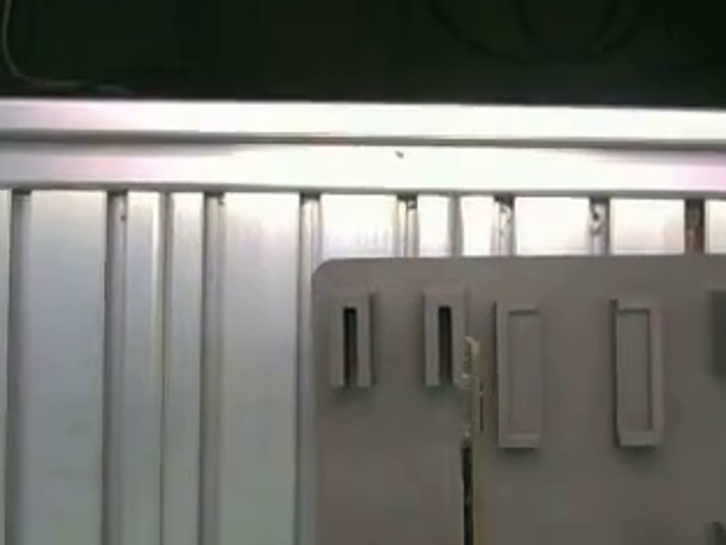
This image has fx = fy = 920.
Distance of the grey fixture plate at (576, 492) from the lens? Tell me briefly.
About 37 centimeters from the camera.
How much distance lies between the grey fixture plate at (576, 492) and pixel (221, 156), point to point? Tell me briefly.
20 centimeters or so.
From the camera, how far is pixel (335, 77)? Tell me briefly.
Approximately 121 centimeters.
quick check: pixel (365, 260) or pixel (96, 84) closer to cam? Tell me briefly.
Pixel (365, 260), by the look of it.
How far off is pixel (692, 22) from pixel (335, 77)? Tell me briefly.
I get 48 centimeters.
